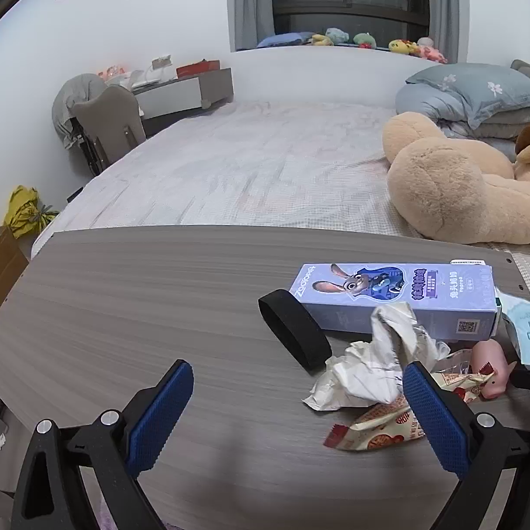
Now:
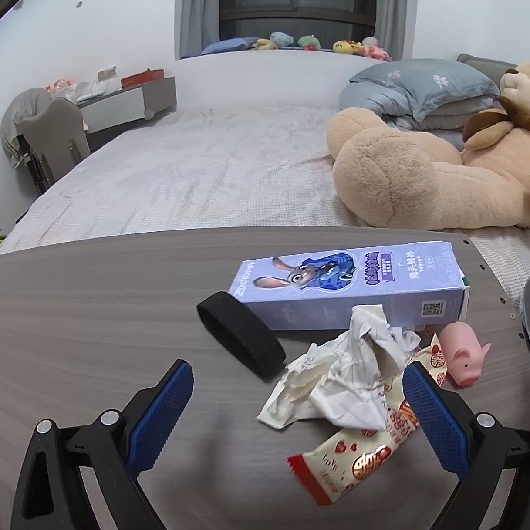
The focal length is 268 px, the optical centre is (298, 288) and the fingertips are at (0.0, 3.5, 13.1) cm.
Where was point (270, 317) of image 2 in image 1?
[323, 318]
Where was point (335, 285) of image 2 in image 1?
[385, 296]
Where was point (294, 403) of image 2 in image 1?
[334, 395]
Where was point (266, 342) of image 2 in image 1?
[316, 339]
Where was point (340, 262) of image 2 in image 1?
[391, 275]
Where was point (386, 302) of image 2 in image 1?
[427, 316]
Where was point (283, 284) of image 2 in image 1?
[339, 290]
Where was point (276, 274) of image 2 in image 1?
[333, 279]
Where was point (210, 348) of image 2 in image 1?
[265, 338]
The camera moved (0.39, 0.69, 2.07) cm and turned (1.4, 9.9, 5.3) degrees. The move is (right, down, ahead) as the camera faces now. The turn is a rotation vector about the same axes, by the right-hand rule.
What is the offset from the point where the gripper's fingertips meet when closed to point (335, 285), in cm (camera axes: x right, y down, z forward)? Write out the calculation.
Match in image 1: (385, 296)
Lens distortion: small
With the camera's turn undone = (385, 296) rotated by (-1.4, -9.9, -5.3) degrees = (337, 296)
Parallax in y = 296 - 285 = 11 px
Pixels from centre = 296 - 288 = 8 px
Depth = (focal length * move down - pixels from centre * move ahead) / parallax = (268 * 0.69 - 8 * 2.07) / 11 = (184.92 - 16.56) / 11 = 168.36 / 11 = 15.3 cm
Right of the camera = (x - centre x) * depth / focal length = (335 - 298) * 15.3 / 268 = 2.1 cm
Down from the camera = (y - centre y) * depth / focal length = (285 - 288) * 15.3 / 268 = -0.2 cm
From the fingertips = (right, down, depth) - fingertips = (2.1, -0.2, 15.3) - (0.0, 3.5, 13.1) = (2.1, -3.7, 2.2) cm
If I closed now, would that point be between the fingertips? no
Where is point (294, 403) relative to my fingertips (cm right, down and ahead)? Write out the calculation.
Match in image 1: (334, 395)
Lens distortion: small
With the camera's turn undone = (334, 395) rotated by (-1.4, -9.9, -5.3) degrees = (298, 400)
Parallax in x = 298 - 294 = 4 px, too small to triangulate
Estimated depth: about 14.1 cm
Right of the camera: about -0.3 cm
Down from the camera: about 6.5 cm
From the fingertips = (right, down, depth) - fingertips = (-0.3, 6.5, 14.1) - (0.0, 3.5, 13.1) = (-0.3, 3.0, 1.0) cm
If I closed now, would that point be between the fingertips? no
